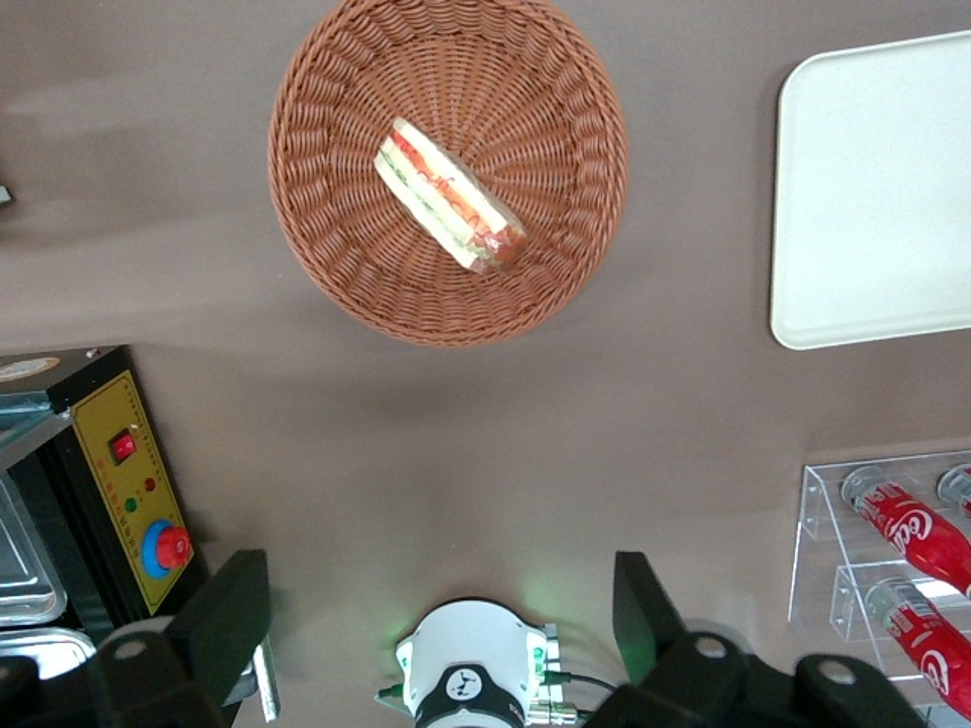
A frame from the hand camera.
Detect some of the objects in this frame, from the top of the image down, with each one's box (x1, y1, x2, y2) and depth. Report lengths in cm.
- brown wicker basket: [269, 0, 628, 346]; 49.1 cm
- white tray: [771, 32, 971, 349]; 54.0 cm
- wrapped sandwich: [375, 118, 526, 273]; 45.2 cm
- black and yellow machine: [0, 346, 208, 645]; 52.5 cm
- clear acrylic rack: [789, 450, 971, 728]; 69.3 cm
- red Coca-Cola bottle: [841, 466, 971, 598]; 53.7 cm
- red Coca-Cola bottle: [865, 579, 971, 720]; 53.8 cm

